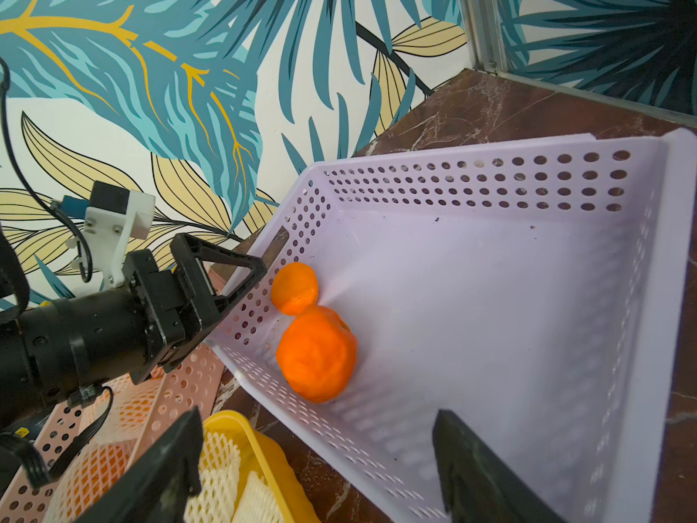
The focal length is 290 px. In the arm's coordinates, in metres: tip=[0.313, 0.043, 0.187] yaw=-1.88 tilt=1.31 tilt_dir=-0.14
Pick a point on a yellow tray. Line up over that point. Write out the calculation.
Yellow tray: at (262, 454)
Spot straight below the gripper: (455, 506)
Error right in the picture ≈ -0.118 m
Error up in the picture ≈ 0.030 m
Picture right, in the arm's axes = (cos(yaw), sin(yaw)) = (cos(-1.88), sin(-1.88)) = (-0.304, -0.953)
Picture up, in the arm's axes = (-sin(yaw), cos(yaw)) = (0.953, -0.304)
Move = error right × picture right + error up × picture up = -0.118 × (-0.304, -0.953) + 0.030 × (0.953, -0.304) = (0.064, 0.103) m
New position = tip + move = (0.313, 0.043) + (0.064, 0.103) = (0.377, 0.146) m
Length of the move = √(0.064² + 0.103²) = 0.121 m
Lined up already (within 0.02 m)? 0.121 ≥ 0.02, so no
